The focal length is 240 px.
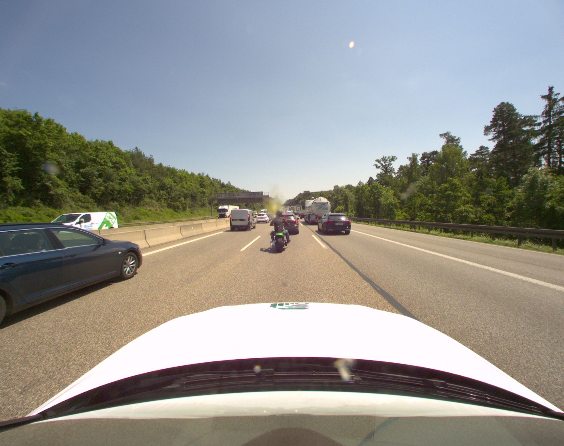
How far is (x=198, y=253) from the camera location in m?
9.29

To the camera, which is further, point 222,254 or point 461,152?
point 461,152

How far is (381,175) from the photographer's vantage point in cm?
7489

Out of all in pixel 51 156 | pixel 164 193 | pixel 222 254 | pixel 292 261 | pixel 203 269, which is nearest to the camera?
pixel 203 269

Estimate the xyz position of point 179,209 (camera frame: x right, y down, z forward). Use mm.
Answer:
(-32339, -4270, 75835)

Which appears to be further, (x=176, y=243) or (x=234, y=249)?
(x=176, y=243)

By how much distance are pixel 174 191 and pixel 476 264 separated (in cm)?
8070

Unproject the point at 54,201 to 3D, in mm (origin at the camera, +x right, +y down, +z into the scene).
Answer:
(-34652, -3220, 37038)

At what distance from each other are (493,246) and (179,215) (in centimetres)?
7196

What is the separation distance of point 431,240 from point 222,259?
10.6 meters

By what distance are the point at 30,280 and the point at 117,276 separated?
6.36 feet

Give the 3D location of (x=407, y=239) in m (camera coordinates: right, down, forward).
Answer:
(6.71, 0.86, 12.68)

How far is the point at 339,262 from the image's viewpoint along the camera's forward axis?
23.7 ft

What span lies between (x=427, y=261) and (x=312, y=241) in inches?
241

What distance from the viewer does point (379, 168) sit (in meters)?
75.5

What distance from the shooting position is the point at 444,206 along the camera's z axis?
1325 inches

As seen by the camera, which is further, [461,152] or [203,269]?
[461,152]

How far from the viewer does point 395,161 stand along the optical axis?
73.6 metres

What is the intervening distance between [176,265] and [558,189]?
42619mm

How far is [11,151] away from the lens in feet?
109

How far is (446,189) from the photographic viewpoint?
34.1 meters

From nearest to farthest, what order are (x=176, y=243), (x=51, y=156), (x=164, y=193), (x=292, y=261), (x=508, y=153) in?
(x=292, y=261) < (x=176, y=243) < (x=51, y=156) < (x=508, y=153) < (x=164, y=193)

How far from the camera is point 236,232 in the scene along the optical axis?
1868 cm
